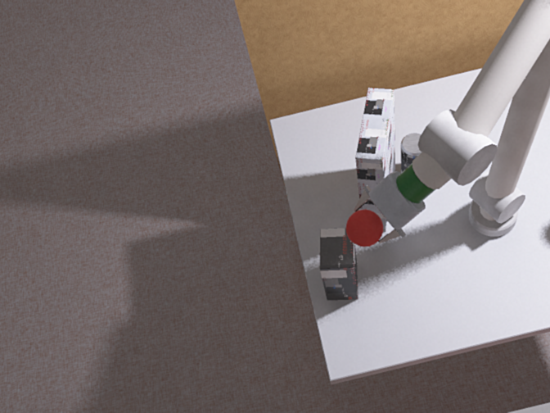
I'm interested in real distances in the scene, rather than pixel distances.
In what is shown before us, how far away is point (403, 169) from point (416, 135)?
96 mm

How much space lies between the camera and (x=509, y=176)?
1.419m

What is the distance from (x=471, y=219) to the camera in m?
1.581

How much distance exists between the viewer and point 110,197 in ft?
9.083

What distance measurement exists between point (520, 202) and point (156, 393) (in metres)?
1.388

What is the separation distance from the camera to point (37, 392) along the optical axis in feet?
7.829

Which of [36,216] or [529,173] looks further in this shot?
[36,216]

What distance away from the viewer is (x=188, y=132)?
288.1cm

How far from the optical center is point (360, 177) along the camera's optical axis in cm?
145.1

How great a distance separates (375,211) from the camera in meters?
1.557

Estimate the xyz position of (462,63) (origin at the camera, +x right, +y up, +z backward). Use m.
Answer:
(0.532, 0.405, -1.933)

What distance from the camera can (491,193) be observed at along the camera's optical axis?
4.873 ft

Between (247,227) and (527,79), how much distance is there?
4.980ft

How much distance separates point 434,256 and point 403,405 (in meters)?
0.779

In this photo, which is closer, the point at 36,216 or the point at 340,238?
the point at 340,238

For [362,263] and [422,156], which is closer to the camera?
[422,156]

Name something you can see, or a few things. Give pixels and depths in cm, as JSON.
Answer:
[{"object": "box", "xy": [338, 265], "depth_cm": 142.2}]

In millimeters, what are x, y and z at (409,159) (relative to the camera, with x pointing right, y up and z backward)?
(316, 110, -1606)
